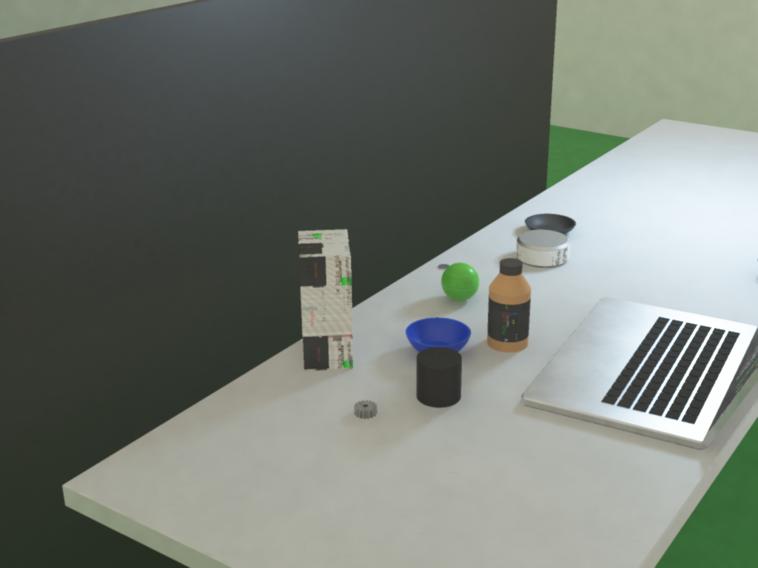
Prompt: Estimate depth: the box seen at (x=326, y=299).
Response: 1.33 m.

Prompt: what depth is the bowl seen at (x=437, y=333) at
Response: 1.44 m.

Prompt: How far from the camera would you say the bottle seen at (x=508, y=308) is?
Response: 1.38 m.

